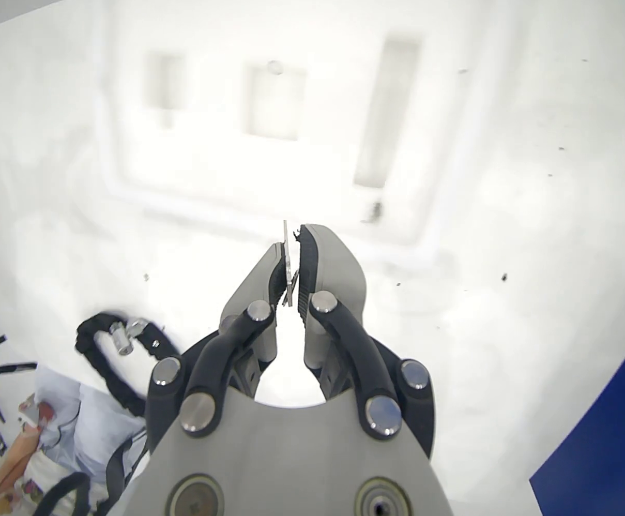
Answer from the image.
How far is the spot at pixel (438, 125) from where the picture was taken? Tell me briefly.
Answer:
The depth of the spot at pixel (438, 125) is 15.8 centimetres.
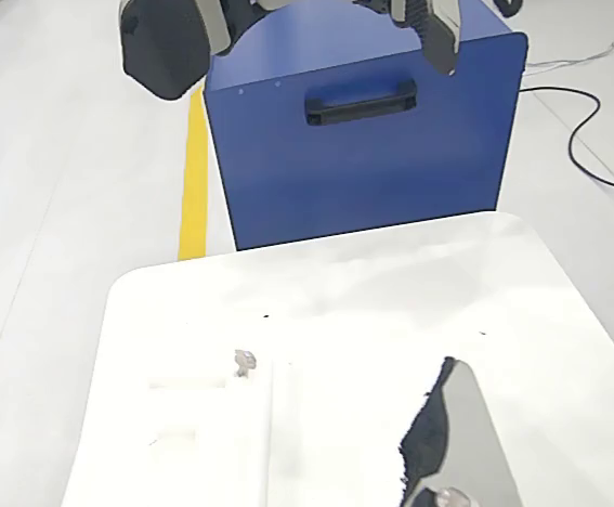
How far is the blue box at (362, 133) from where the picture was taken? Tell me briefly.
Answer:
The depth of the blue box at (362, 133) is 79.1 centimetres.
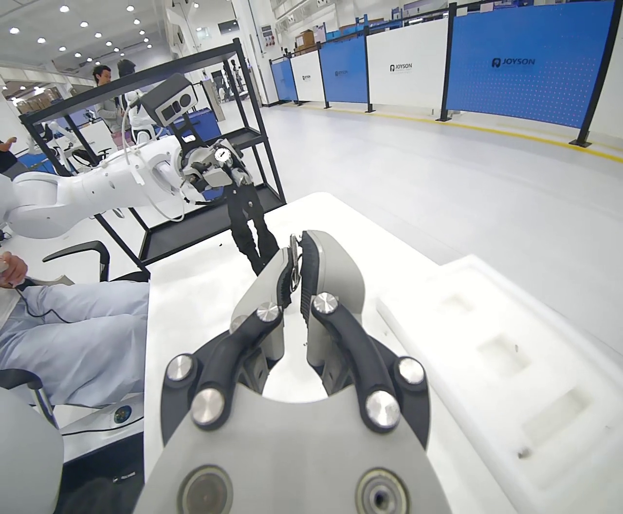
How far is the spot at pixel (91, 406) from where the picture was taken? Tell me briefly.
Answer:
The depth of the spot at pixel (91, 406) is 55.4 centimetres.
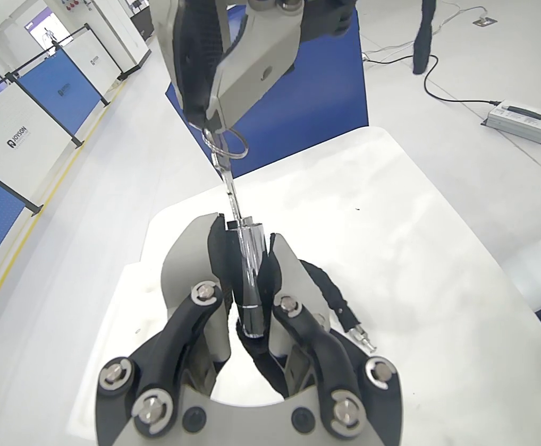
How far is the lock cylinder at (252, 273) from where the picture was taken? Tell me briefly.
Answer:
The depth of the lock cylinder at (252, 273) is 10.8 centimetres.
